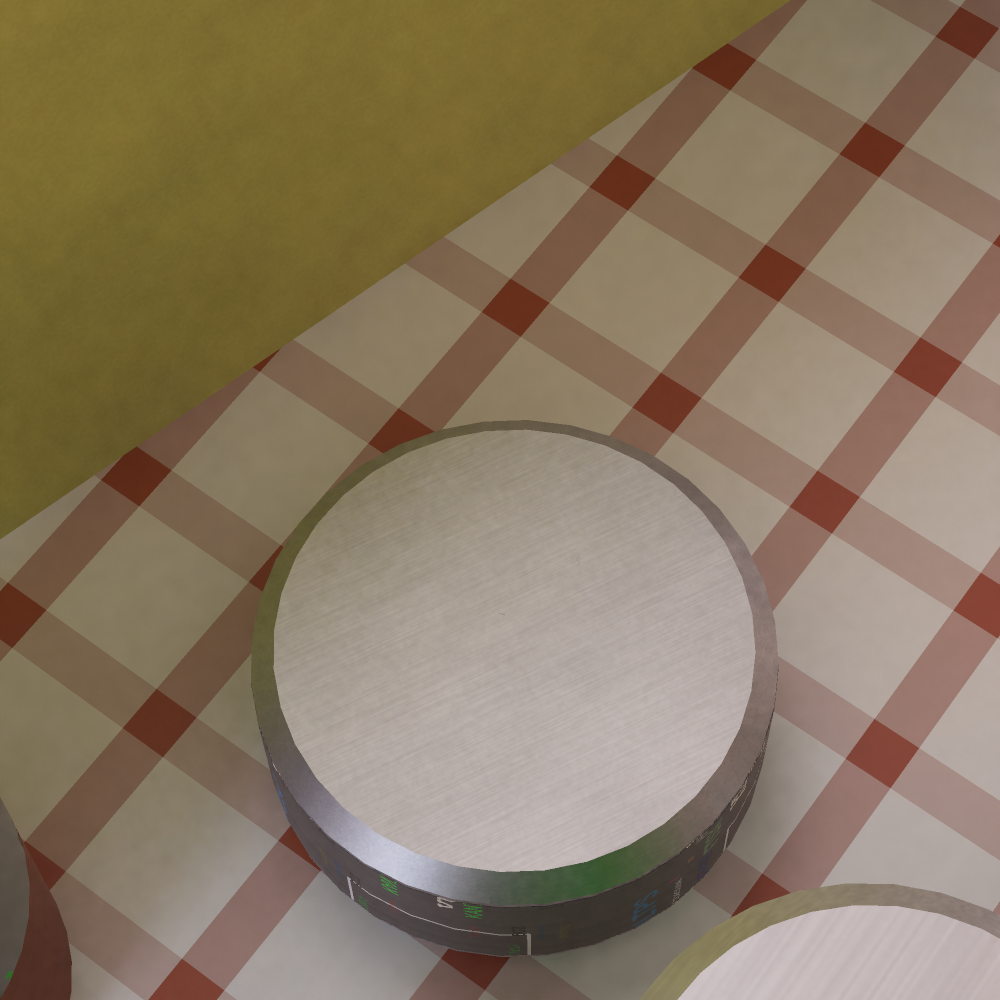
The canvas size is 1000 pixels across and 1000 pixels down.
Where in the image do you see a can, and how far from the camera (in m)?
(515,686), 0.409 m

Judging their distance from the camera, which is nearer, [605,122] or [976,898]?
[976,898]

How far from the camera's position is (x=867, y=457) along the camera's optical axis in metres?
0.466

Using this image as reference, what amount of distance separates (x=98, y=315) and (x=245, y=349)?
46mm

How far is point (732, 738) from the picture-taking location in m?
0.404

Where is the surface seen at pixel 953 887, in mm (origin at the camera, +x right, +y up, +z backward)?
(75, -64, -429)

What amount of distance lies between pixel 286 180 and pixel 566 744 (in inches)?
4.26

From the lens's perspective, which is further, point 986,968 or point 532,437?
point 532,437

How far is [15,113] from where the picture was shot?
373 mm

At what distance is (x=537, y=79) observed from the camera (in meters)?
0.468

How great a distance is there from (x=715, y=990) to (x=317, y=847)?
0.131 metres

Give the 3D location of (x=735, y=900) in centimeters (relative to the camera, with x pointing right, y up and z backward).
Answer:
(3.9, -6.6, -42.9)

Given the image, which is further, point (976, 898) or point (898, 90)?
point (898, 90)

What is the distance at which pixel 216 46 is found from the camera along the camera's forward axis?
1.294 feet

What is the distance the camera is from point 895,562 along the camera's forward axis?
1.497ft

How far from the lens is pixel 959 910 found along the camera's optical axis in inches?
11.93

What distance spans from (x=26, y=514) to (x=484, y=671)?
0.326ft

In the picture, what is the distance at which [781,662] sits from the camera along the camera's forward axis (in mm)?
448
